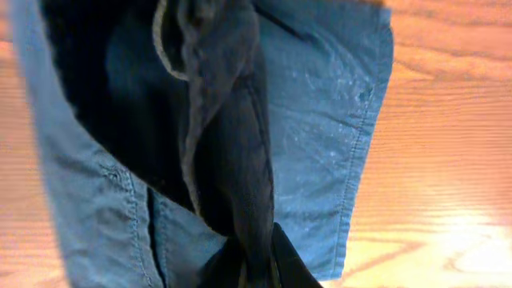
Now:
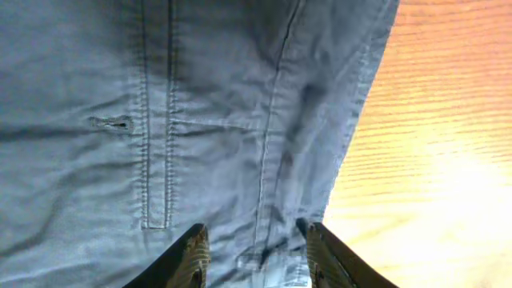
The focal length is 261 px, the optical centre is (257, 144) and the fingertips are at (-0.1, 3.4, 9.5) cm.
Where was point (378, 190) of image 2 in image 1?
[394, 219]
